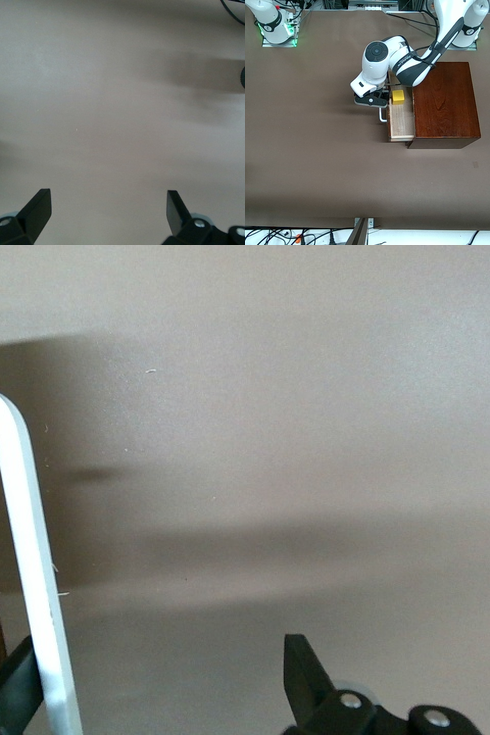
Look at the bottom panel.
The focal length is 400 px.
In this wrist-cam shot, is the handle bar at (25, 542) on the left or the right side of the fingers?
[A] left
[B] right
A
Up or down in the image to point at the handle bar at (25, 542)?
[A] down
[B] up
B
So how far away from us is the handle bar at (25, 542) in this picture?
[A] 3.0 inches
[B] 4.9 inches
B
